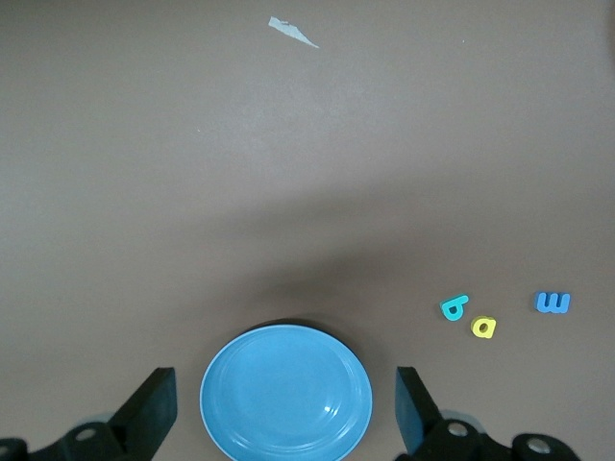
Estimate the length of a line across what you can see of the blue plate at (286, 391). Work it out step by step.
True span ≈ 19.4 cm
Edge pixels: (201, 392), (371, 392)
Span in the image = 371 - 201 = 170 px
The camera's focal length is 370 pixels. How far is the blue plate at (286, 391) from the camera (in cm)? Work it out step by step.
Distance from the camera = focal length * true span / span in the image = 370 * 19.4 / 170 = 42.2 cm
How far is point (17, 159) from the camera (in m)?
0.392
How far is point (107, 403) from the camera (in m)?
0.451
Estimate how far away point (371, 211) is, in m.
0.405
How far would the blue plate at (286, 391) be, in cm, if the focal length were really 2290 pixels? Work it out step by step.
Distance from the camera = focal length * true span / span in the image = 2290 * 19.4 / 170 = 261.3 cm
